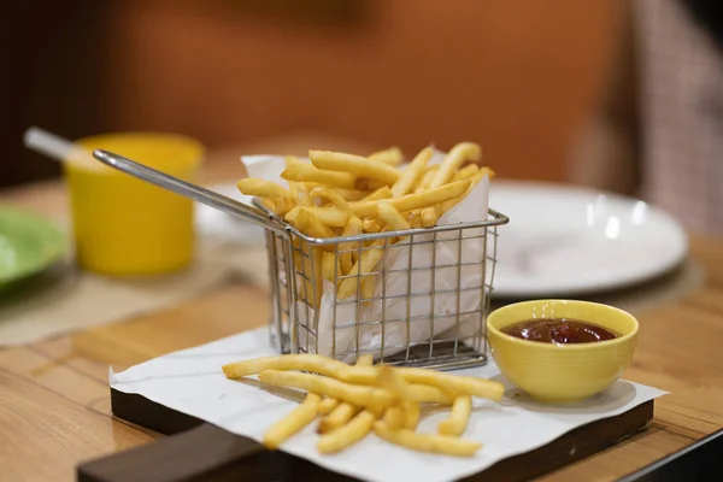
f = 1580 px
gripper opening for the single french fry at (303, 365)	0.3 inches
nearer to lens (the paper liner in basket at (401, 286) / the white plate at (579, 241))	The paper liner in basket
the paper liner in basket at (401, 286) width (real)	3.7 inches
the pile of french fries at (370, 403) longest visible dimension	4.6 inches
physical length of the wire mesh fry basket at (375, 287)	7.9 inches
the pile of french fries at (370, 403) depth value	26.4 inches
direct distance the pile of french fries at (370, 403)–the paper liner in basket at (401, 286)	3.9 inches
